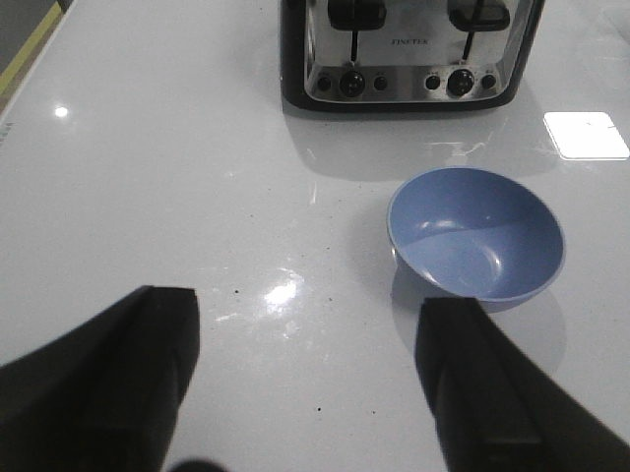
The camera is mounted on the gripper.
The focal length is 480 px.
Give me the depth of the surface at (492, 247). Along the camera's viewing axis, the surface at (492, 247) is 41.9 centimetres out.
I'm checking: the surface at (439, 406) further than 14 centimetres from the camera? No
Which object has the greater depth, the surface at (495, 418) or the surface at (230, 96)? From the camera's viewpoint, the farther of the surface at (495, 418) and the surface at (230, 96) is the surface at (230, 96).
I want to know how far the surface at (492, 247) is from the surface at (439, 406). The distance of the surface at (492, 247) from the surface at (439, 406) is about 34.9 centimetres.
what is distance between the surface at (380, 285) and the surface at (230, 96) Measured point to point, the surface at (380, 285) and the surface at (230, 96) are 30.0 centimetres apart.
